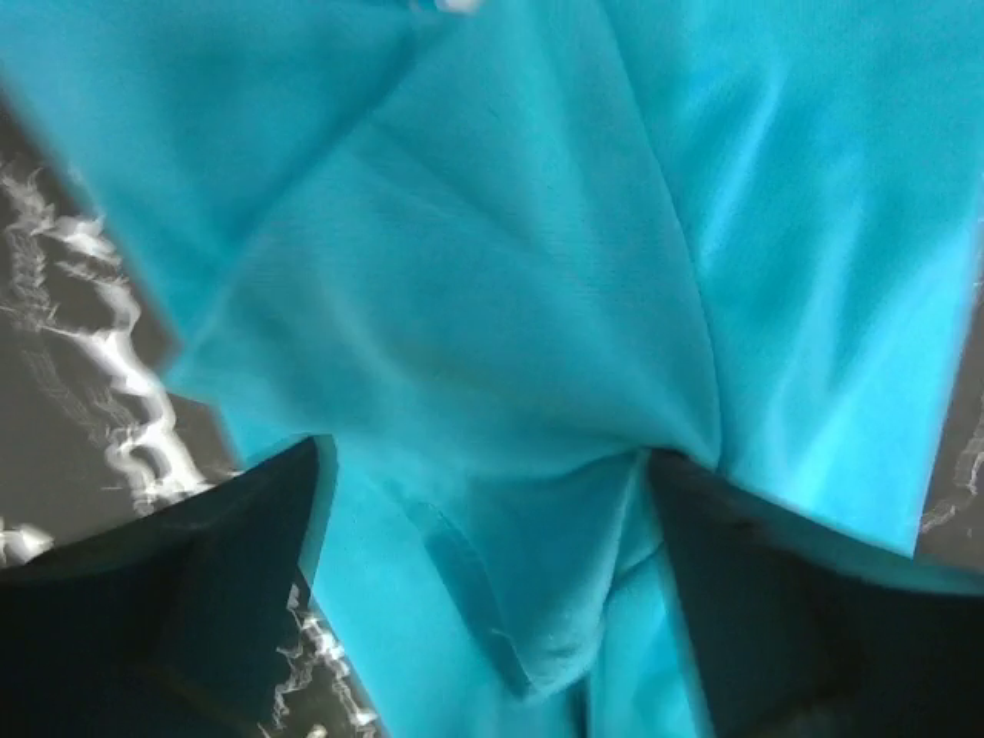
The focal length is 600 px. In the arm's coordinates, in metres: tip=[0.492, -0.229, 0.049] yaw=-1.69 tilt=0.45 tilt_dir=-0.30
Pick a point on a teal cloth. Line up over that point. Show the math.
Teal cloth: pixel (511, 246)
Going straight down, the gripper lands at: (486, 452)
Error right in the image ≈ 0.004 m
Error up in the image ≈ 0.052 m
Image right, in the arm's axes = (cos(yaw), sin(yaw)) = (cos(-1.69), sin(-1.69)) = (-0.119, -0.993)
Image up, in the arm's axes = (-sin(yaw), cos(yaw)) = (0.993, -0.119)
Move = error right * image right + error up * image up = 0.004 * (-0.119, -0.993) + 0.052 * (0.993, -0.119) = (0.051, -0.010) m
Target = tip + move = (0.492, -0.229) + (0.051, -0.010) = (0.543, -0.239) m
Length of the move = sqrt(0.051^2 + (-0.010)^2) = 0.052 m
Lined up before the move (within 0.02 m)? 0.052 >= 0.02, so no
